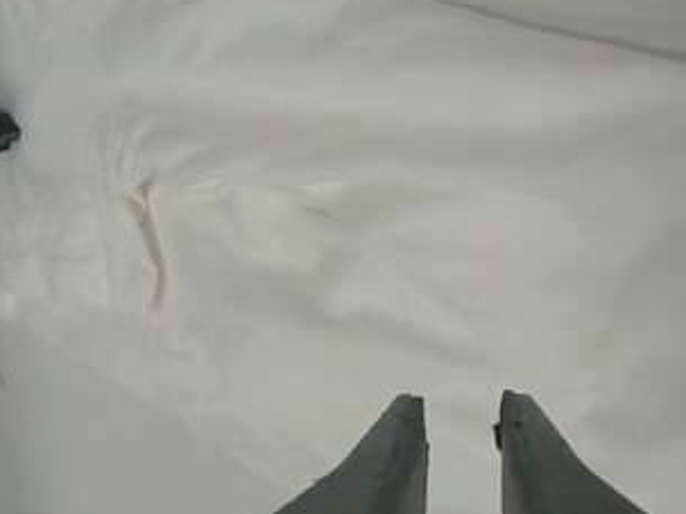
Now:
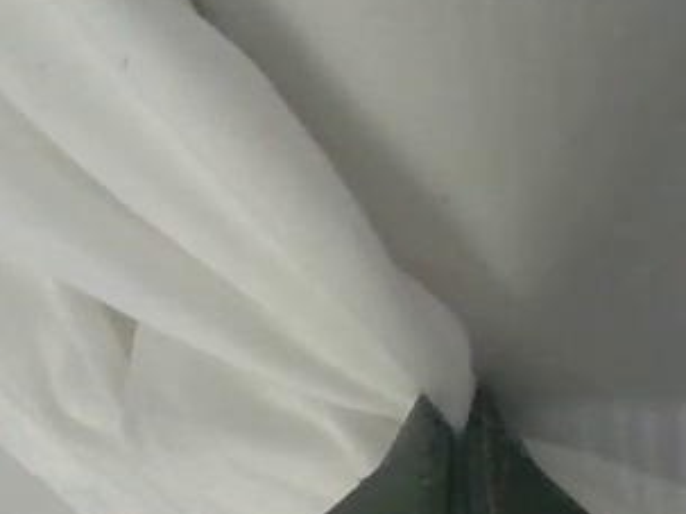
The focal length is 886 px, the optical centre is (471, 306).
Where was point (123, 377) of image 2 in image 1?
[273, 159]
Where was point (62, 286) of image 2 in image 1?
[246, 105]
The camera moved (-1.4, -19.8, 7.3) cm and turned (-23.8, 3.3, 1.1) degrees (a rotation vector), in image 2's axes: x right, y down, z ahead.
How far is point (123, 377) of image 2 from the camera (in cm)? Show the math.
Match in image 1: (273, 159)
Lens distortion: small
Corrected for the turn = (273, 159) rotated by (23.8, -3.3, -1.1) degrees = (169, -275)
Shift in y = -275 - 377 = -652 px
Pixels from centre = -275 - 306 = -581 px
Depth = (focal length · move down - pixels from centre · move ahead) / shift = (886 · (-19.8) - (-581) · 7.3) / (-652) = (-17542.8 - (-4241.3)) / (-652) = -13301.5 / (-652) = 20.4 cm
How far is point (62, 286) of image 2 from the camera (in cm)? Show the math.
Match in image 1: (246, 105)
Lens distortion: small
Corrected for the turn = (246, 105) rotated by (23.8, -3.3, -1.1) degrees = (126, -354)
Shift in y = -354 - 286 = -640 px
Pixels from centre = -354 - 306 = -660 px
Depth = (focal length · move down - pixels from centre · move ahead) / shift = (886 · (-19.8) - (-660) · 7.3) / (-640) = (-17542.8 - (-4818)) / (-640) = -12724.8 / (-640) = 19.9 cm
